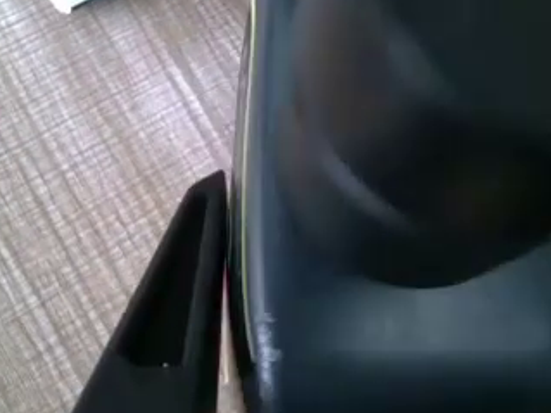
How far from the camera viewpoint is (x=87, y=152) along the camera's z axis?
162mm

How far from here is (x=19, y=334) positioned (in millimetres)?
151

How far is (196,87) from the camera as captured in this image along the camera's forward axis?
16.9 cm

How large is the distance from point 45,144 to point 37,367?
6.2 cm

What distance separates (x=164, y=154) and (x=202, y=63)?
0.100ft

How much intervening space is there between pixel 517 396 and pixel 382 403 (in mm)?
17

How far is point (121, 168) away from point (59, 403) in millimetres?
66

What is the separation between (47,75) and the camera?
16.5 cm

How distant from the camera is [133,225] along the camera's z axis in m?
0.160

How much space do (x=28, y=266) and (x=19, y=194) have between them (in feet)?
0.068

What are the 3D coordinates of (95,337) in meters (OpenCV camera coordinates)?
(-0.049, 0.036, 0.153)

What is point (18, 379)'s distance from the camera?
5.85 inches

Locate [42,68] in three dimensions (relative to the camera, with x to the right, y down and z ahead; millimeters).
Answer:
(-68, -40, 165)

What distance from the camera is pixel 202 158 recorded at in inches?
6.52

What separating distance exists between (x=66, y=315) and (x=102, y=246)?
0.069 ft

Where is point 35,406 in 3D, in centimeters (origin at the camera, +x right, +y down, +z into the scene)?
(-6.4, 5.3, 14.8)

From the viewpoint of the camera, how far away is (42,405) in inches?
5.82

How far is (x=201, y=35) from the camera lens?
0.565 ft
